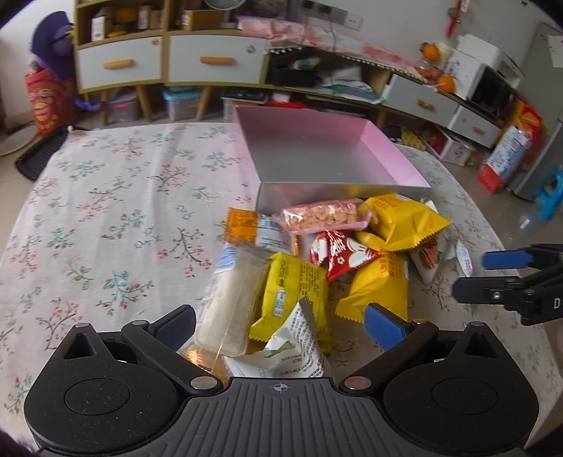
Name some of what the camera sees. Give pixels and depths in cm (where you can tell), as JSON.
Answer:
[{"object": "blue stool", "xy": [549, 193]}, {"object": "floral tablecloth", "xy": [106, 211], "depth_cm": 24.3}, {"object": "yellow packet", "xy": [296, 295]}, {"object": "red packet", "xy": [338, 255], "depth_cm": 22.1}, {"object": "clear-wrapped cake", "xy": [229, 306]}, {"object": "empty pink box", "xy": [398, 155], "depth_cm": 37.0}]

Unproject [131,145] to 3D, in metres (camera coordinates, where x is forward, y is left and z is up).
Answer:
(0.320, 0.219, 0.143)

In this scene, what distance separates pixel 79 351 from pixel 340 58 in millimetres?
1203

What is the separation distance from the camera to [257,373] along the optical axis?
5.29 inches

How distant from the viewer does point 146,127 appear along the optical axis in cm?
35.3

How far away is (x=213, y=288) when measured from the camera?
0.652 ft

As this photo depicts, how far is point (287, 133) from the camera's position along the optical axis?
0.398 metres

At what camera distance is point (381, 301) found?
0.608 ft

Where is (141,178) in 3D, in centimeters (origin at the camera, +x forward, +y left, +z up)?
(28.3, 17.1, 7.9)

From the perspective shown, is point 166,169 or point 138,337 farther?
point 166,169

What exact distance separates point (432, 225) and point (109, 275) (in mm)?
296

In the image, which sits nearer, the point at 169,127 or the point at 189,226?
the point at 189,226

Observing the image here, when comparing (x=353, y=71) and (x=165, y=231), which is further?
(x=353, y=71)

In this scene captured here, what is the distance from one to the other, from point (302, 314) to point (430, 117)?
4.368 ft

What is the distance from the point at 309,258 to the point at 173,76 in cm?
92.2

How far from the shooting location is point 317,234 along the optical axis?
27.2 cm

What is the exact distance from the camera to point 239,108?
347 millimetres

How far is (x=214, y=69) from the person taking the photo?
2.588 ft
